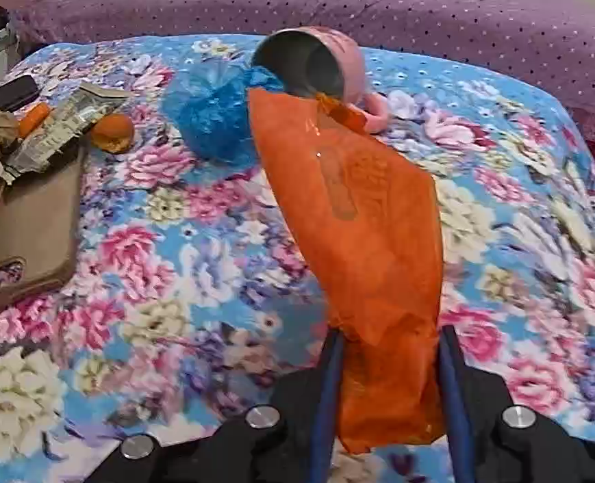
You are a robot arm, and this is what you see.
Query: In this picture, how far from the camera is the spot at pixel <46, 414>?
Result: roughly 15.0 cm
Query: In this picture, how far from the camera is the spot at pixel <90, 429>?
Result: roughly 14.8 cm
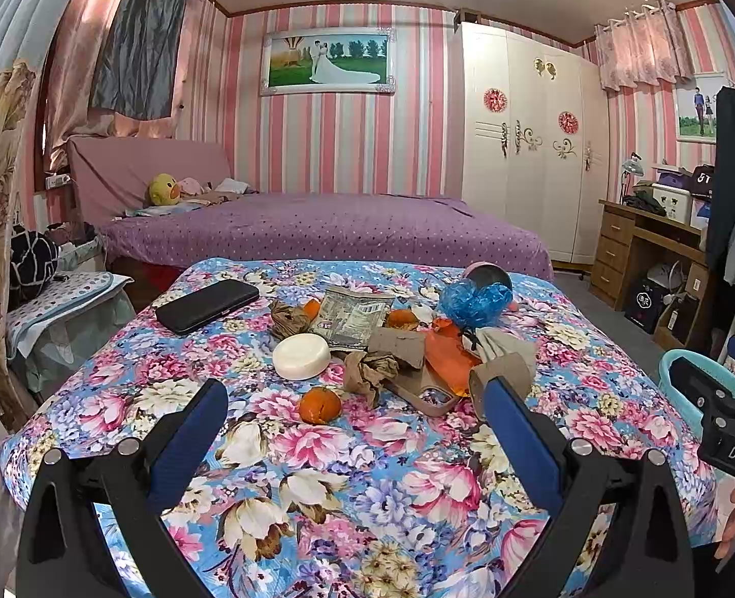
Query: In this picture, how far from the camera is the spot at pixel <385, 425>?
Result: roughly 24.8 cm
Query: In this picture, how far from the camera is the spot at pixel <609, 387>?
Result: roughly 26.8 cm
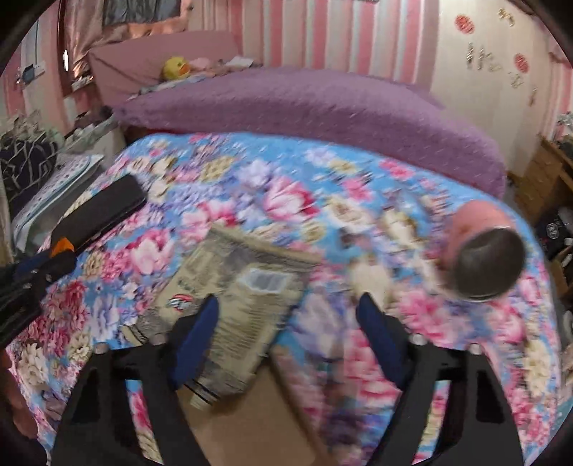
Query: In this picture, how far from the camera is the spot at pixel <369, 81>?
Result: roughly 113.7 cm
Query: In this picture, how far from the camera is the spot at pixel <243, 210>?
Result: roughly 20.4 cm
